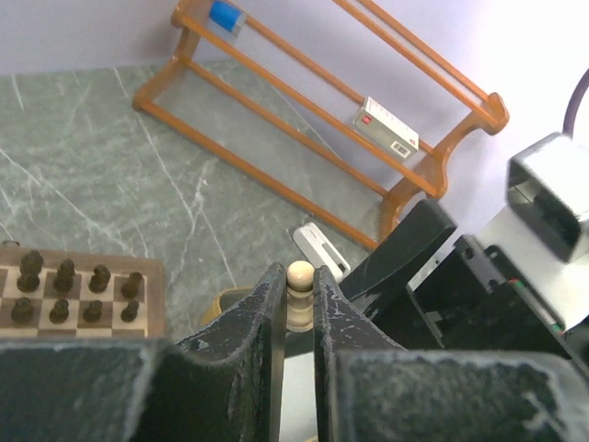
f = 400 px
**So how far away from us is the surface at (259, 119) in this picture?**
Looks like 78.1 cm.

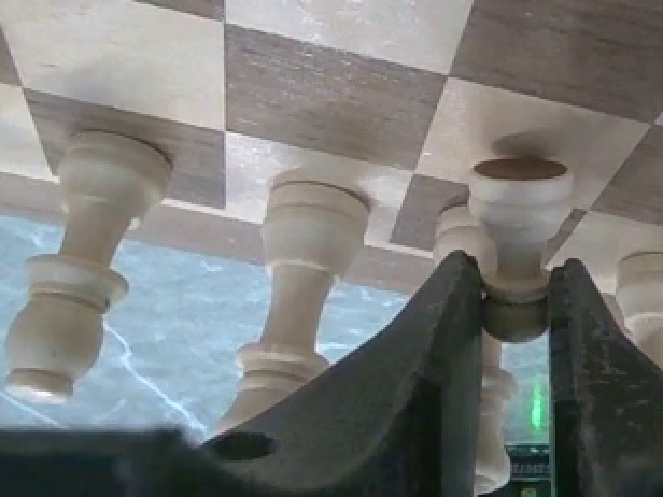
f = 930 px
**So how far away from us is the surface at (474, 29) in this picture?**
Looks like 11.7 cm.

